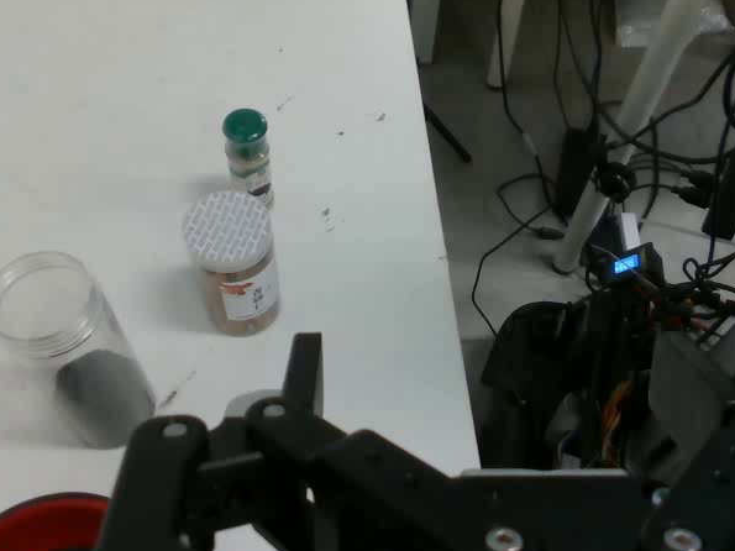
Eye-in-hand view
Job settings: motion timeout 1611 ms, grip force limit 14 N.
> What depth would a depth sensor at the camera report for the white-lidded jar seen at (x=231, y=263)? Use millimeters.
526 mm
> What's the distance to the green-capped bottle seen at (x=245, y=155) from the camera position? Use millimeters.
620 mm
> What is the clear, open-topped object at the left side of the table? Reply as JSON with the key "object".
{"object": "transparent jar"}
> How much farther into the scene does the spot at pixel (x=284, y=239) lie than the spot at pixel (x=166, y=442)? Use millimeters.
548 mm
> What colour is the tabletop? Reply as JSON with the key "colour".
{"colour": "white"}
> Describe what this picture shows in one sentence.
A black robot gripper is over a white table holding a few jars and a small bottle, with cables and equipment on the floor to the right.
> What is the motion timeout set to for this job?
The motion timeout is set to 1611 ms.
